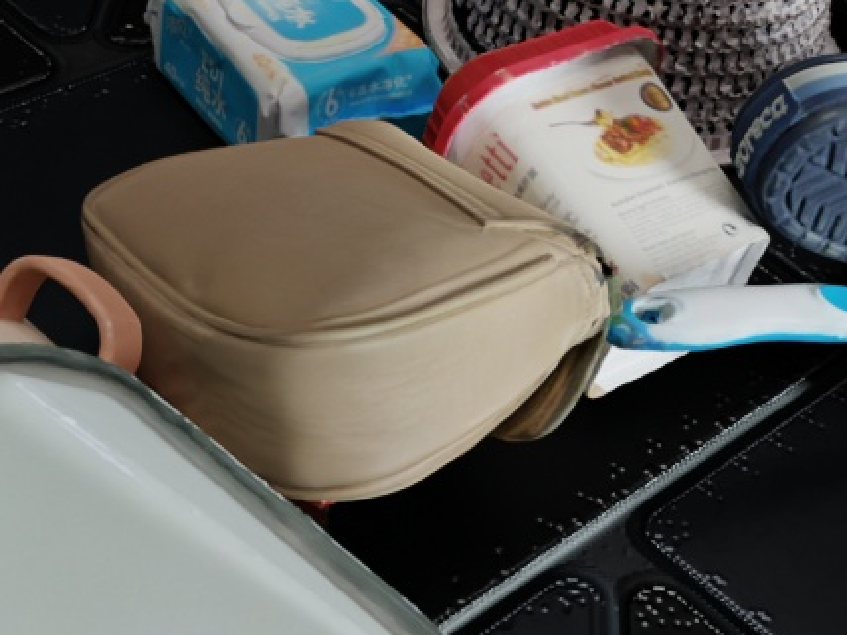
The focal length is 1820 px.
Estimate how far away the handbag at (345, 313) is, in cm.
65.6
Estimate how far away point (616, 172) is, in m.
0.708
